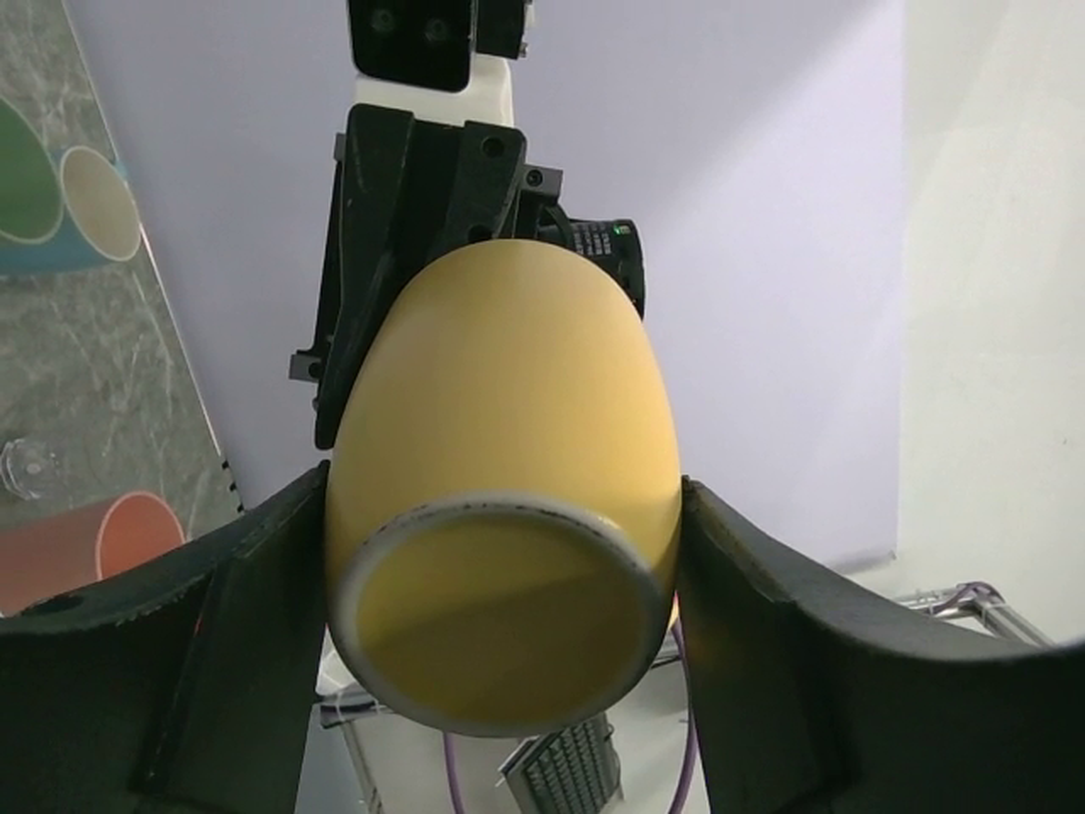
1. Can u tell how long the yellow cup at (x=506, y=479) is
111 mm
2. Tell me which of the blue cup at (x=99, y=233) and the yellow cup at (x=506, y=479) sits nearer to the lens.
the yellow cup
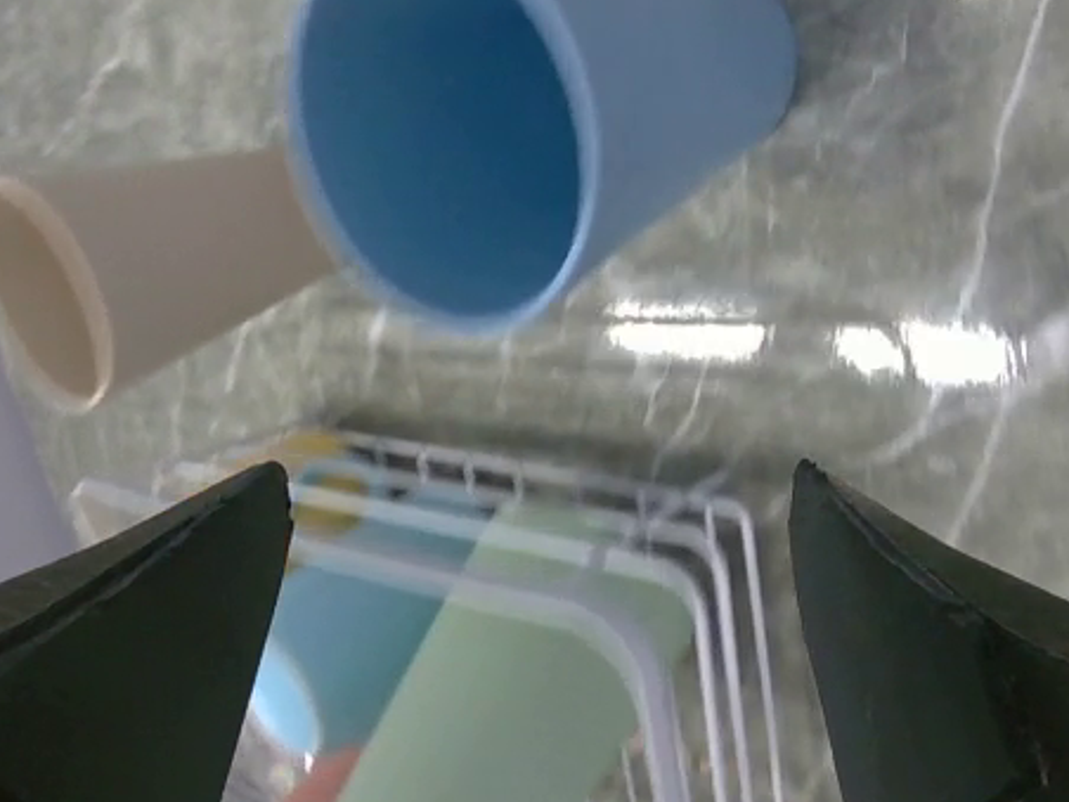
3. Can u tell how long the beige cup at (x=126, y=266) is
124 mm
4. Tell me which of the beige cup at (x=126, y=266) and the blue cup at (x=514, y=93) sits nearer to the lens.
the blue cup
